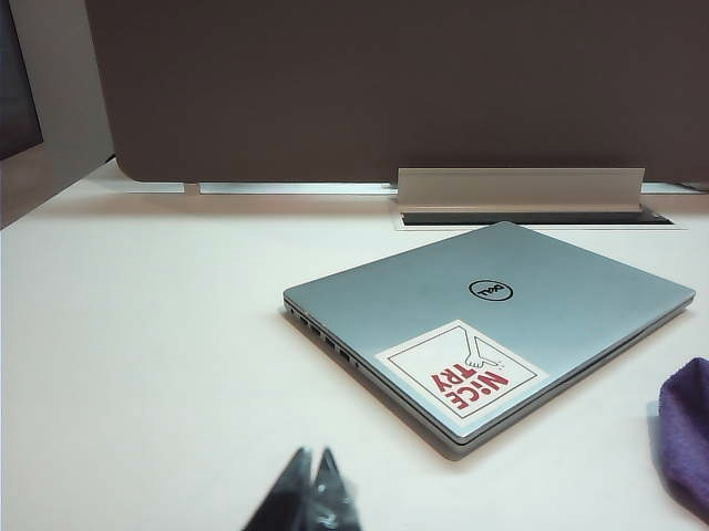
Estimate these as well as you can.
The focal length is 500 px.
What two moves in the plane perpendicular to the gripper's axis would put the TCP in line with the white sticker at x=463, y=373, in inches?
3.1 in to the right, 6.4 in down

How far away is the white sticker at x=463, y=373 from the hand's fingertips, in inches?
11.0 in

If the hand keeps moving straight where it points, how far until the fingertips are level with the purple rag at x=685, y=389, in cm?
19.5 cm

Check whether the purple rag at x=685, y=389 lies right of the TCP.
Yes

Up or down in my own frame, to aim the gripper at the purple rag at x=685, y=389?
Down

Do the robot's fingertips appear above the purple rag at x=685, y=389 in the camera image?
No

